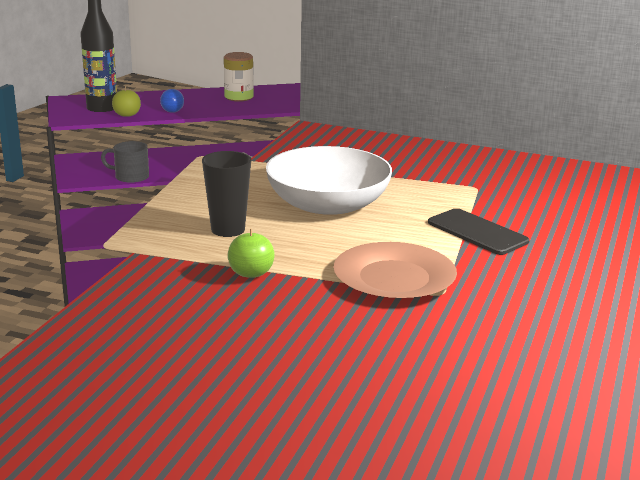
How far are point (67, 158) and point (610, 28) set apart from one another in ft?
4.743

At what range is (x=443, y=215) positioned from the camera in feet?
5.032

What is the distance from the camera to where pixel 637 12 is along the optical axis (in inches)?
66.60

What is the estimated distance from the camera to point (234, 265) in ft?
4.364

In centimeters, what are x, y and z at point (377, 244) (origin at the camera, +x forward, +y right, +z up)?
(142.1, 8.2, -0.6)

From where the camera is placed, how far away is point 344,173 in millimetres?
1644

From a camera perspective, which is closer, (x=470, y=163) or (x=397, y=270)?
(x=397, y=270)

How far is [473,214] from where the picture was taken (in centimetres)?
154.0

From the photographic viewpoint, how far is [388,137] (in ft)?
6.154

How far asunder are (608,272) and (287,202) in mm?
504

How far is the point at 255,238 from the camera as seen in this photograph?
1332 millimetres

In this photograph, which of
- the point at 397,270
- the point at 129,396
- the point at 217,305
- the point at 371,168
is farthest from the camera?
the point at 371,168

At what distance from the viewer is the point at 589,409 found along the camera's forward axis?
42.99 inches

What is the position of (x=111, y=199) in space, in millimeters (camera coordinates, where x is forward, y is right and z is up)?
(3952, -822, 160)

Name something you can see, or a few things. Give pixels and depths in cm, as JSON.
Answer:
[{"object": "bowl", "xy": [328, 176], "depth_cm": 164.5}, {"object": "cup", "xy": [227, 191], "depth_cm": 142.9}]

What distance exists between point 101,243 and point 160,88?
9.637 ft

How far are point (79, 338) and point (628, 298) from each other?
0.708 m

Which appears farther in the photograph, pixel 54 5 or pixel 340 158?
pixel 54 5
